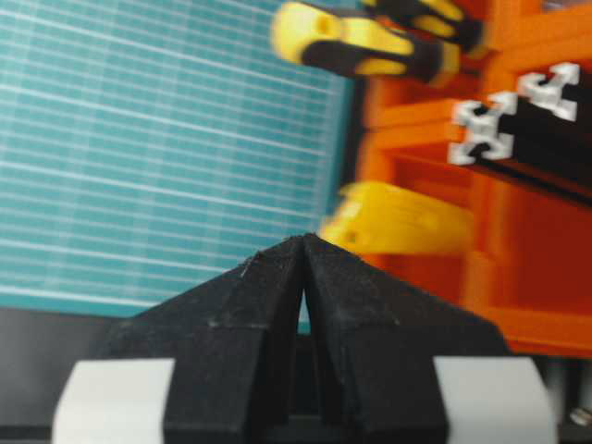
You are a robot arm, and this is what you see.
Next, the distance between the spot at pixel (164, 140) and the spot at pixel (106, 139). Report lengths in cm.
3.8 cm.

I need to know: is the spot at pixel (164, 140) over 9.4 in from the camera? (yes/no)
Yes.

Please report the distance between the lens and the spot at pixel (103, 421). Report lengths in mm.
65 mm.

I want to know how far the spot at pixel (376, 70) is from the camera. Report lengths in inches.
11.0 in.

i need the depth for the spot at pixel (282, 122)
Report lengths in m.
0.441 m.

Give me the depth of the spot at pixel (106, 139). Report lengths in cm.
40.8 cm.

